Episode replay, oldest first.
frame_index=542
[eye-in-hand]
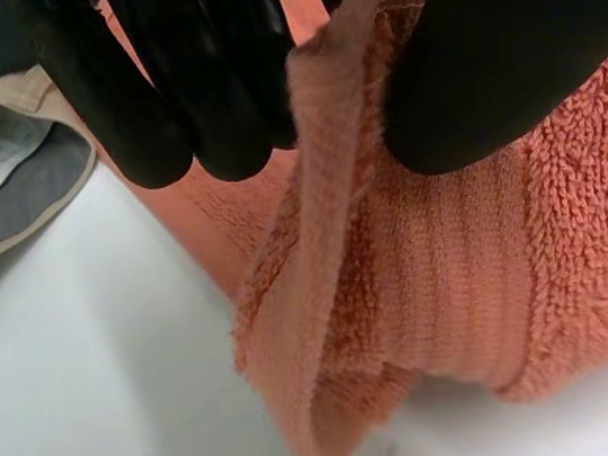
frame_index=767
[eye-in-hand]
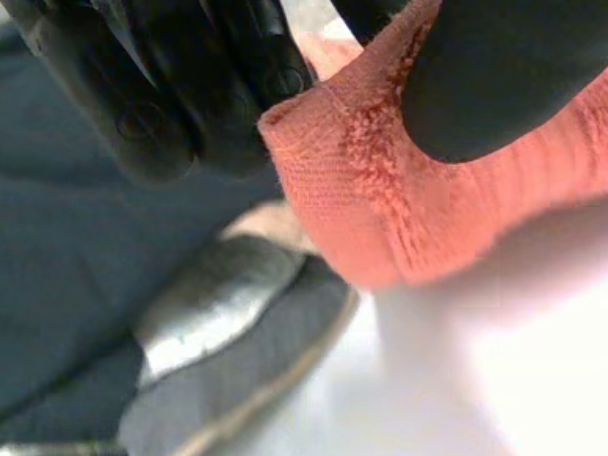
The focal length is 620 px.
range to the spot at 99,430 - 24.5 cm.
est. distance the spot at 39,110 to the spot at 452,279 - 20.8 cm.
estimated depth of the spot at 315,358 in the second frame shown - 25.6 cm.
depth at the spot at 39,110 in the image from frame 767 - 29.5 cm.
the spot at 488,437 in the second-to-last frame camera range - 17.7 cm.
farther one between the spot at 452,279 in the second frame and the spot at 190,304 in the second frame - The spot at 190,304 in the second frame.
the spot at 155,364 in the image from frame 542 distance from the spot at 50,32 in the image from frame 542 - 14.2 cm.
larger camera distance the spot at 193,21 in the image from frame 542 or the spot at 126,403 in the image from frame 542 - The spot at 126,403 in the image from frame 542.
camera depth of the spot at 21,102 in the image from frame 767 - 29.8 cm.
